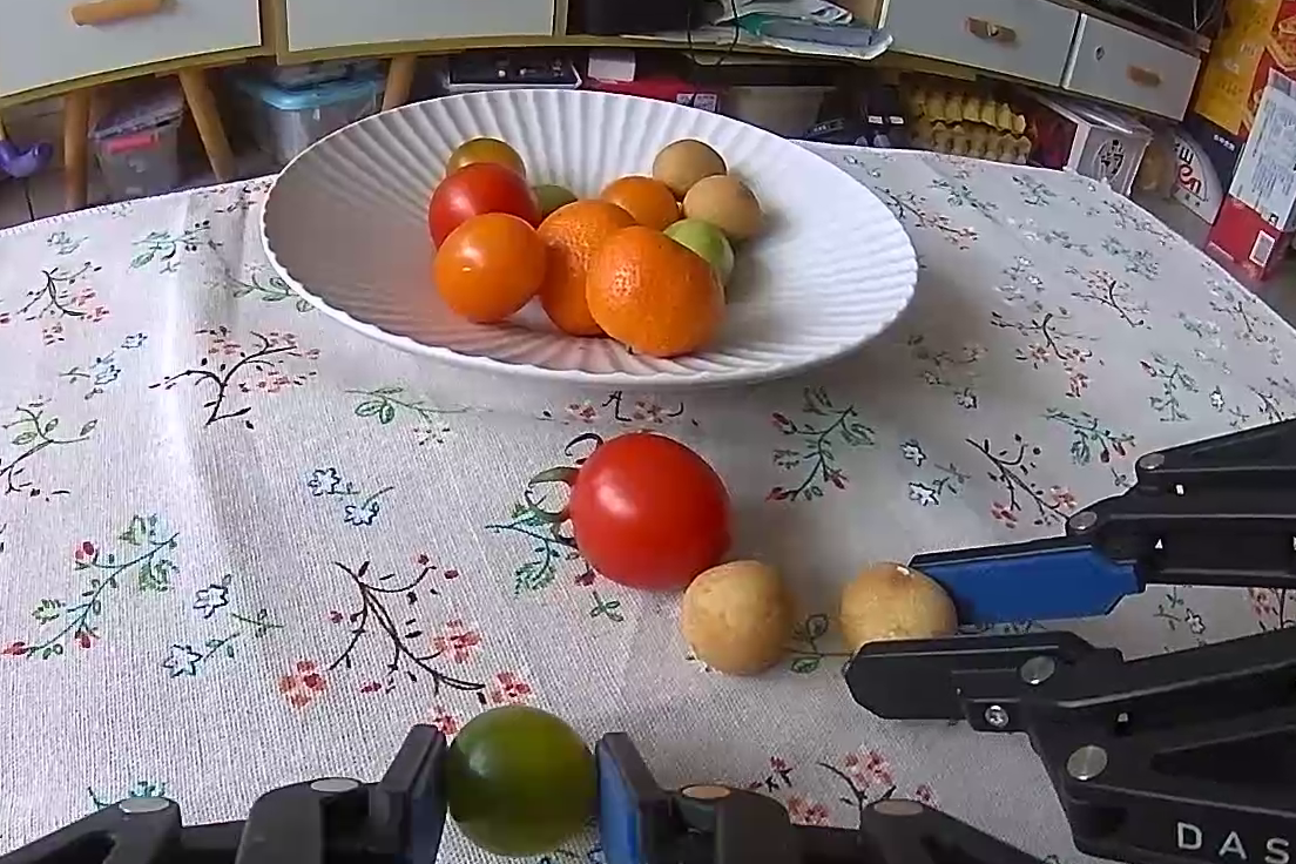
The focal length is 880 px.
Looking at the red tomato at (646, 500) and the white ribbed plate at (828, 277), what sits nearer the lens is the red tomato.
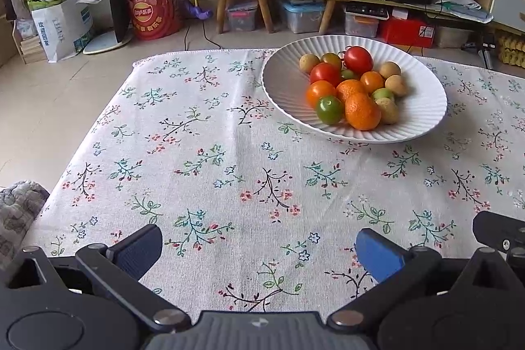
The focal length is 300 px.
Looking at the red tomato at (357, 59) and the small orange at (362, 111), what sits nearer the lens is the small orange.
